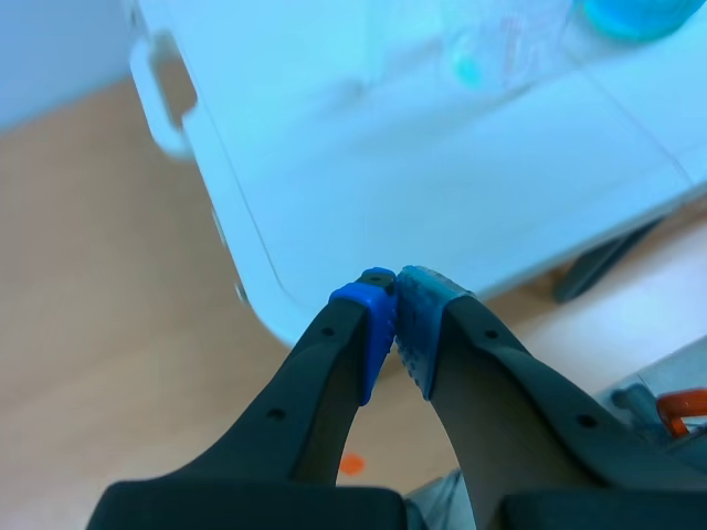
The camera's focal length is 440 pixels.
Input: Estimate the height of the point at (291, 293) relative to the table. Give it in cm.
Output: 0.0
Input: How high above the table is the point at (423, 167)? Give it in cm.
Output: 0.0
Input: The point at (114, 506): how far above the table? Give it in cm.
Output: 20.1
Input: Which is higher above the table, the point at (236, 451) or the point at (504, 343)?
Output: point at (236, 451)
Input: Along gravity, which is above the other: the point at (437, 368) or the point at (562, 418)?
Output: point at (562, 418)
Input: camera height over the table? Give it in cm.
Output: 24.8
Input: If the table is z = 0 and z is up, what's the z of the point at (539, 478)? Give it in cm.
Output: 17.2
